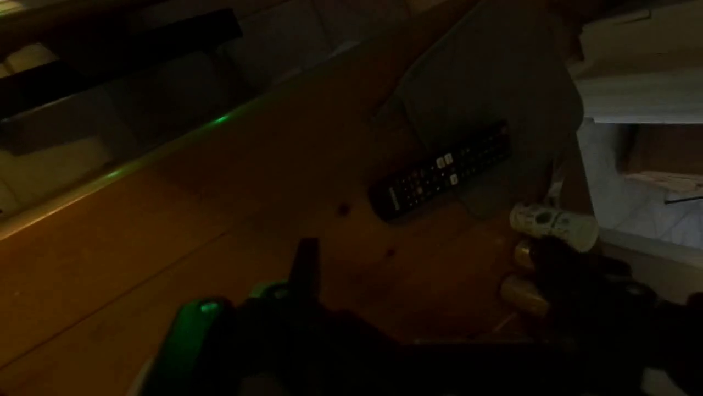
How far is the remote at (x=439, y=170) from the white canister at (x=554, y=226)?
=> The distance is about 0.151 m.
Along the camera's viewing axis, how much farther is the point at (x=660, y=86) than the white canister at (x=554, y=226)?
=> It's 0.896 m farther away.
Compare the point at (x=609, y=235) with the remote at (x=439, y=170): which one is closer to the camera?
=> Pretty sure it's the remote at (x=439, y=170).
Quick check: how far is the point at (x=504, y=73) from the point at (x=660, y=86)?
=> roughly 1.258 m
